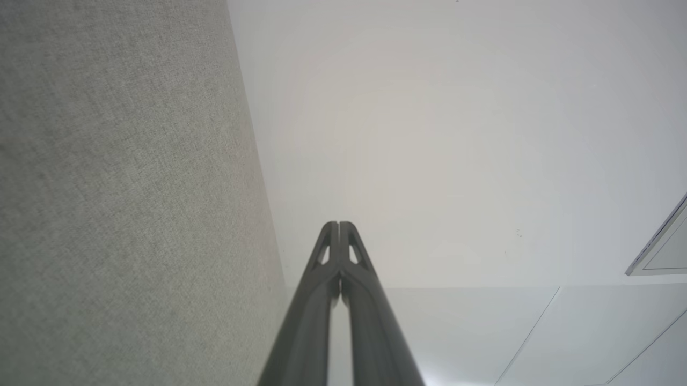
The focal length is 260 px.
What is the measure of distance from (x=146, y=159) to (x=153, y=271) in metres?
0.065

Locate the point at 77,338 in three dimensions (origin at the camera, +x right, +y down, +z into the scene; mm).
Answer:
(-118, 68, 110)

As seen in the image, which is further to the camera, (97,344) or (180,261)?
(180,261)

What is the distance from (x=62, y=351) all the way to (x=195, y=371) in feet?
0.349

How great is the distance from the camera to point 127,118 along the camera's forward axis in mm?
135

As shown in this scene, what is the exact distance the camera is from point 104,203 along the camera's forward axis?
0.123m

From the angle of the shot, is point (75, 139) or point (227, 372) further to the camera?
point (227, 372)

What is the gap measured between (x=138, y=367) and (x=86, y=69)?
0.157m

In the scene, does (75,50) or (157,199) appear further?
(157,199)

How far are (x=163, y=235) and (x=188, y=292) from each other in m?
0.048

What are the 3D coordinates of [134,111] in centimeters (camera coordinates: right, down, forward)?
(-11.1, -4.0, 13.9)

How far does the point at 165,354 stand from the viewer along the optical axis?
6.33 inches

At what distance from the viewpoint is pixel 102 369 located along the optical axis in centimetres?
12.2

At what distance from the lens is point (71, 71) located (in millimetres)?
107

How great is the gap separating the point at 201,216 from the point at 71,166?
9.3 cm

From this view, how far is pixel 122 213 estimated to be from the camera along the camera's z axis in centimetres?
13.2

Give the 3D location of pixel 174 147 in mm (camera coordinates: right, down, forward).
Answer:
(-108, -24, 169)

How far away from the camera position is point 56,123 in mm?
102

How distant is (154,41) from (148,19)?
12mm

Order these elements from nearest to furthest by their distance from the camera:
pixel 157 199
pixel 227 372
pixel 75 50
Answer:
pixel 75 50, pixel 157 199, pixel 227 372

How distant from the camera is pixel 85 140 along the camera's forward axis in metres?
0.114

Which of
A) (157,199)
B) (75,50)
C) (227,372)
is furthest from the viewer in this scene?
(227,372)

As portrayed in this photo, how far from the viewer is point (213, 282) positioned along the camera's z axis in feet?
0.694
